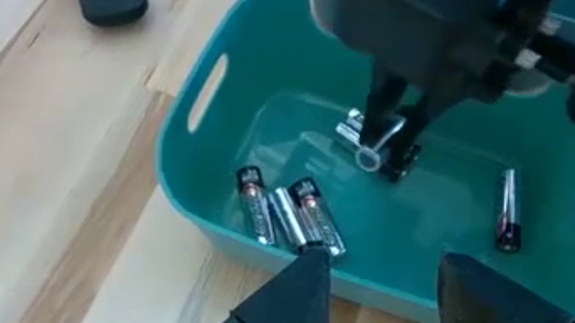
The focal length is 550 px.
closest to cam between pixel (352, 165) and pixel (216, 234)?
Pixel (216, 234).
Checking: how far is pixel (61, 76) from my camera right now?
Approximately 35.3 centimeters.
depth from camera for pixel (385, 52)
Approximately 18.1 centimeters.
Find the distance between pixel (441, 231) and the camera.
Approximately 30.4 centimeters.
